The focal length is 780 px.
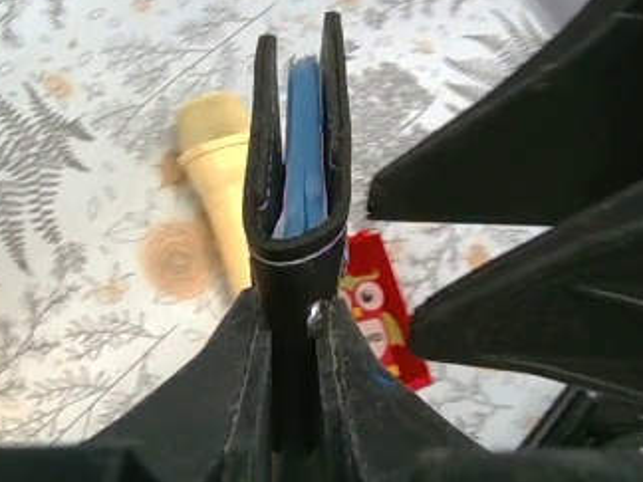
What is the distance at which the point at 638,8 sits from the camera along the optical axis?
19.7 cm

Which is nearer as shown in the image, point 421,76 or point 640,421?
point 640,421

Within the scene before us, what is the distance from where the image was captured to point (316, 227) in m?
0.117

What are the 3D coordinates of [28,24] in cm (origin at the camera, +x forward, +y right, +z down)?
(43.9, -16.8, -12.4)

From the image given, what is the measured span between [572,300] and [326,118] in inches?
2.69

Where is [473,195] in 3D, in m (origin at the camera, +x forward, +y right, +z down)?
(0.221, 0.043, -0.013)

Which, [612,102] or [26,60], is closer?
[612,102]

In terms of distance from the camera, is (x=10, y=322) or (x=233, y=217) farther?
(x=233, y=217)

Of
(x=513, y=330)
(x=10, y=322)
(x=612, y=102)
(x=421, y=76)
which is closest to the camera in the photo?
(x=513, y=330)

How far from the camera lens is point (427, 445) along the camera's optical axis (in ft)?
0.265

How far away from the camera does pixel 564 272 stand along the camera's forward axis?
0.161 metres

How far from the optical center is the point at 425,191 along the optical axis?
0.218 meters

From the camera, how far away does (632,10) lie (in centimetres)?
19.7

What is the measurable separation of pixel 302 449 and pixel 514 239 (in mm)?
457

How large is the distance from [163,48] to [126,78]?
33mm

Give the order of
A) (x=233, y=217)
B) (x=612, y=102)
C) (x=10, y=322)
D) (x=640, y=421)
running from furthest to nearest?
(x=640, y=421)
(x=233, y=217)
(x=10, y=322)
(x=612, y=102)

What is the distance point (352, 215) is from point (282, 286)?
1.286 feet

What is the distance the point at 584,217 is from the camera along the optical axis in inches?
6.36

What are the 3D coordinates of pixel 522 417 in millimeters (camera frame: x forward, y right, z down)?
(531, 136, 119)

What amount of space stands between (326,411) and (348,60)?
464 mm

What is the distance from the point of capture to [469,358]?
17.2cm

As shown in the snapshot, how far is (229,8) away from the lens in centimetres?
50.2

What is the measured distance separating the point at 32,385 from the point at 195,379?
0.329m
